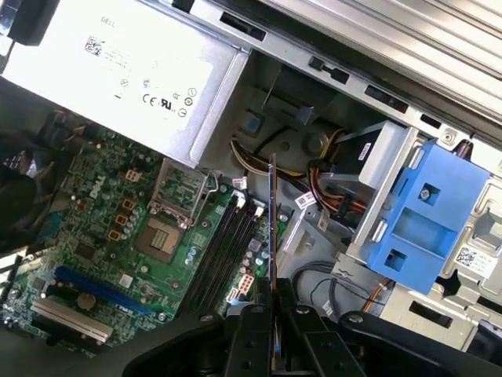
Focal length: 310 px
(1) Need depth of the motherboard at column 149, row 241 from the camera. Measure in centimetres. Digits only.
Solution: 33.3
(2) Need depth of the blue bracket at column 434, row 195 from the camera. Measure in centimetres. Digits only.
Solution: 18.3
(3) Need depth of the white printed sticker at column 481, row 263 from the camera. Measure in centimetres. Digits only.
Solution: 19.3
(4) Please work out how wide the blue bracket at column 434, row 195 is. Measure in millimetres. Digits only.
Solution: 43
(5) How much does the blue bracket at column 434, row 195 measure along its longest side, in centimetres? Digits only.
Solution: 8.1
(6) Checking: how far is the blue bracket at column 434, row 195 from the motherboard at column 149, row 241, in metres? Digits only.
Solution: 0.271
